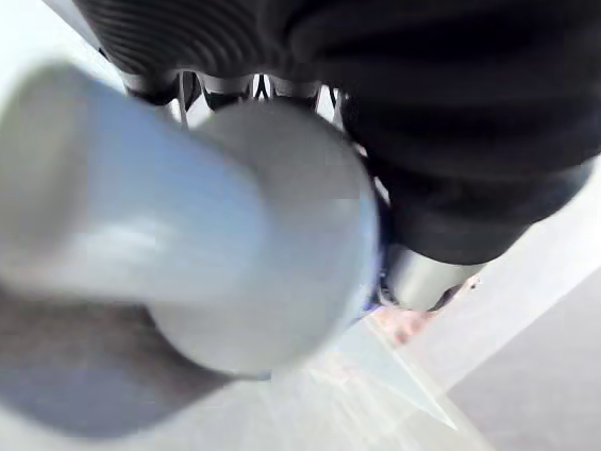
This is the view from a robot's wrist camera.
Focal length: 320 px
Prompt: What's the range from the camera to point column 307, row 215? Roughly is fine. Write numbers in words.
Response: sixty-eight millimetres

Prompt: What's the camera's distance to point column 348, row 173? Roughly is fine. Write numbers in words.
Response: seventy millimetres

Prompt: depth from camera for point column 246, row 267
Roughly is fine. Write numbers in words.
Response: sixty-seven millimetres

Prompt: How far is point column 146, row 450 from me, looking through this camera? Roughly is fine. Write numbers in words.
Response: one hundred fifty-two millimetres

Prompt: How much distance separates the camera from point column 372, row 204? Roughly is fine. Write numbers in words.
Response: seventy-two millimetres

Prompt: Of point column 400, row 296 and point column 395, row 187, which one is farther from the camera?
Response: point column 400, row 296

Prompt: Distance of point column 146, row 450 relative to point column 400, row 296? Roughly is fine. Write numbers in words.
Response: one hundred forty-six millimetres

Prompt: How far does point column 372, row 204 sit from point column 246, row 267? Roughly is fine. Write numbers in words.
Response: thirty-one millimetres

